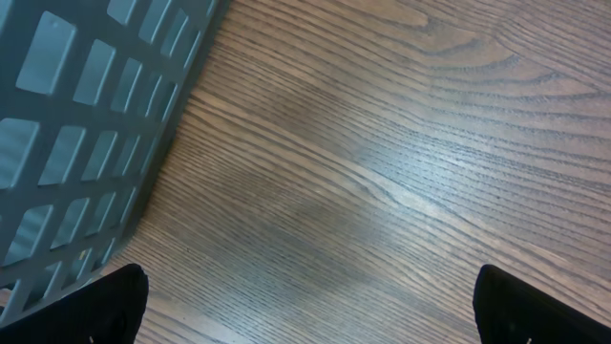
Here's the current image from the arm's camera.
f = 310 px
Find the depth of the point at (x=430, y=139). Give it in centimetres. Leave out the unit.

23.2

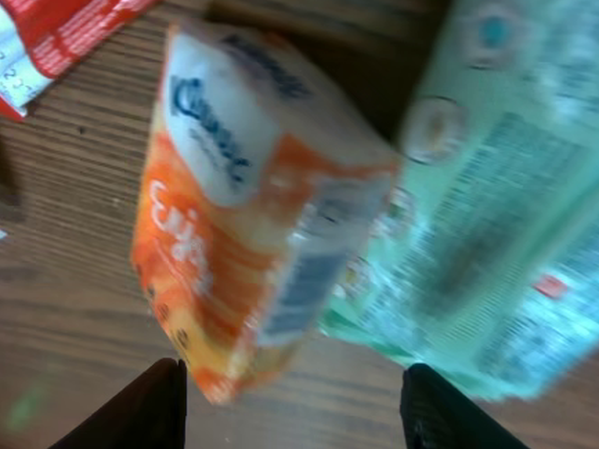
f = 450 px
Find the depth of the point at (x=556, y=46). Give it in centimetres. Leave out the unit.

7.3

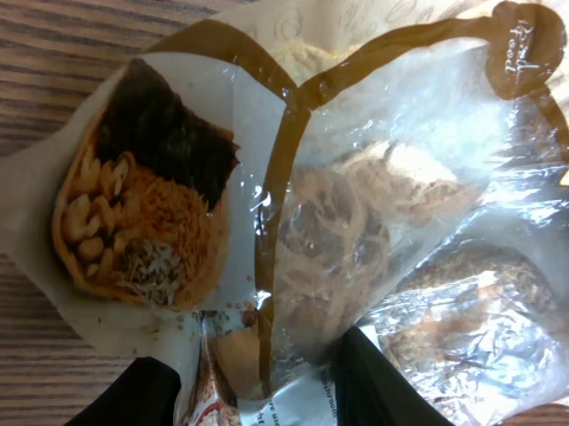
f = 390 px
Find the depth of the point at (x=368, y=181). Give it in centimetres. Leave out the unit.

9.0

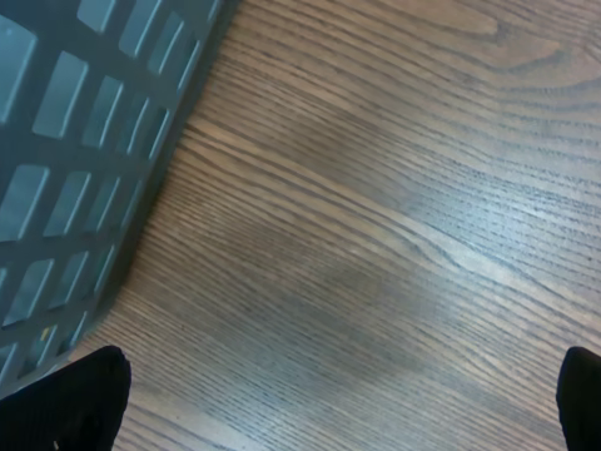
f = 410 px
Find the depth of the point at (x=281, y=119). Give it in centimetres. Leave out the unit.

24.4

